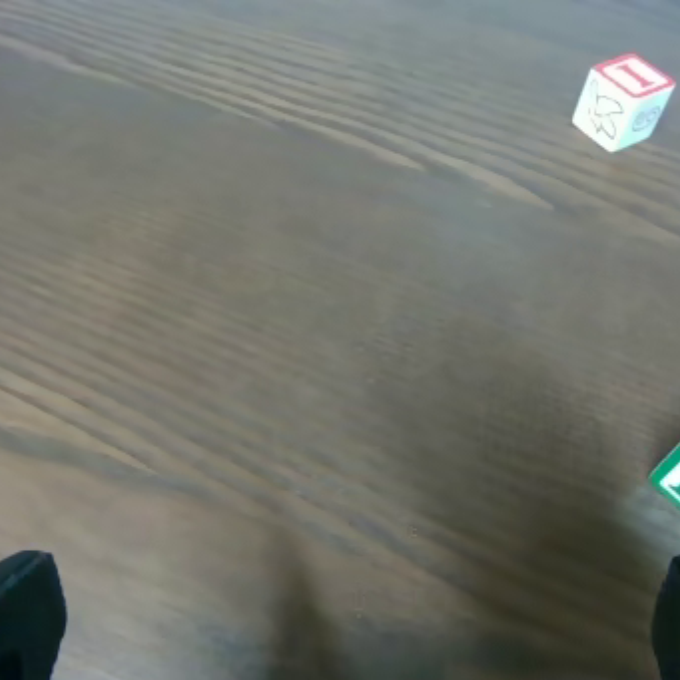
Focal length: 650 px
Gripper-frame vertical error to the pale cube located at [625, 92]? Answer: up by 0.052 meters
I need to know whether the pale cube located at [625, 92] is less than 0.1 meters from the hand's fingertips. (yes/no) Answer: no
